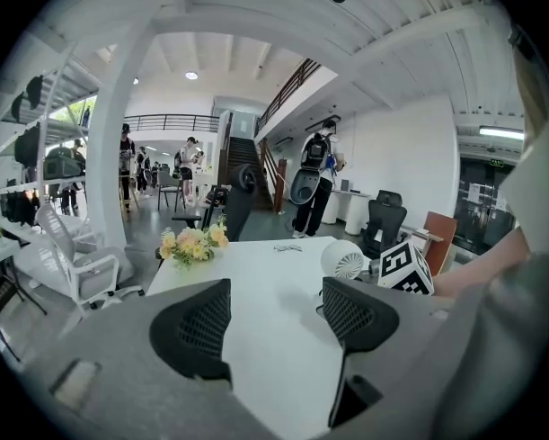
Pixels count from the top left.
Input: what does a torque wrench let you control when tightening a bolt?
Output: how much torque is applied
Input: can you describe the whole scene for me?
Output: it's a bright, open room with white walls and a high white ceiling, seen through a fisheye lens over a white table. there are flowers and a few objects on the table, with office chairs around it. several people are standing further back, near a staircase leading to an upper level.
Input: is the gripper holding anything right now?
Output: nothing, its jaws are open
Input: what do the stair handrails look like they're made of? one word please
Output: wood
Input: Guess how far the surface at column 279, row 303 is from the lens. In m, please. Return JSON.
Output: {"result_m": 0.30}
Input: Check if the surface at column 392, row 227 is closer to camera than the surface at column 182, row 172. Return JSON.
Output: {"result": true}
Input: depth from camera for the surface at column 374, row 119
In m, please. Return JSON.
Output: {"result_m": 1.94}
